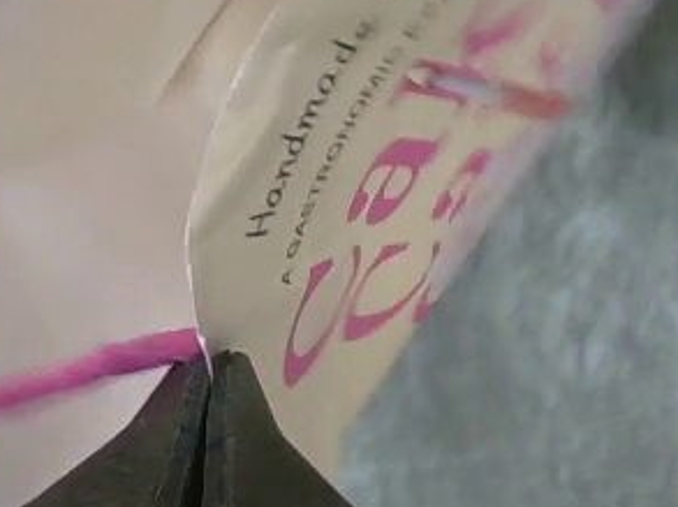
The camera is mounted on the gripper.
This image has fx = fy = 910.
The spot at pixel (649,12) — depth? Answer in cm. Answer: 37.1 centimetres
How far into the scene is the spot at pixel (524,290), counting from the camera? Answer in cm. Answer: 39.9 centimetres
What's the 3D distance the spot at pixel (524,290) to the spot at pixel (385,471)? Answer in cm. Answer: 10.3 centimetres
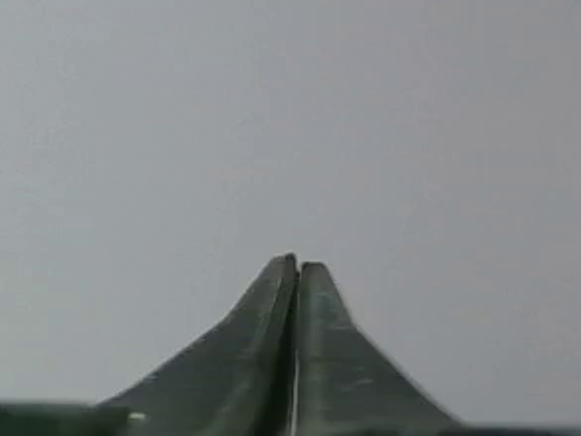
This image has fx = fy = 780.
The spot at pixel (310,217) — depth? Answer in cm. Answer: 32.6 centimetres
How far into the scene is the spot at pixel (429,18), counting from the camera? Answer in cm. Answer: 39.7 centimetres
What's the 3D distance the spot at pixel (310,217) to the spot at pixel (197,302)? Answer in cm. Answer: 6.0 centimetres
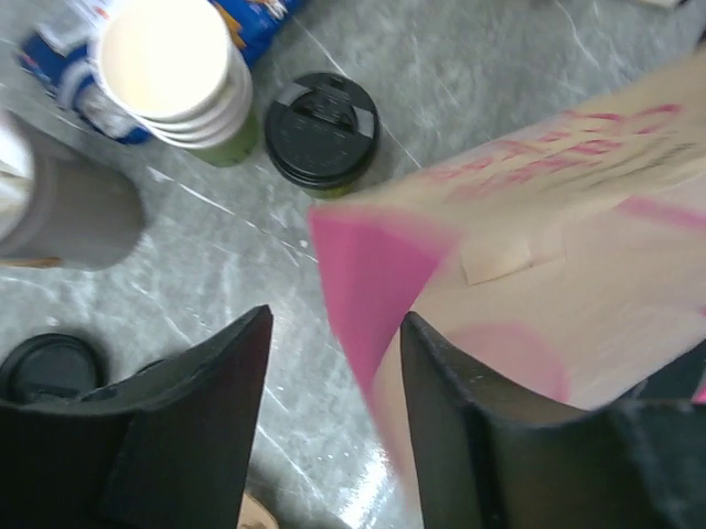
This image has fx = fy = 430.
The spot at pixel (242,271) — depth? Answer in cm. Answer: 42.6 centimetres
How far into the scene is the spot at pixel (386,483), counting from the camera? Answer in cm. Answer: 41.6 centimetres
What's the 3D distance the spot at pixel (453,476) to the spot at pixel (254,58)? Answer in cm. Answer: 42.7 centimetres
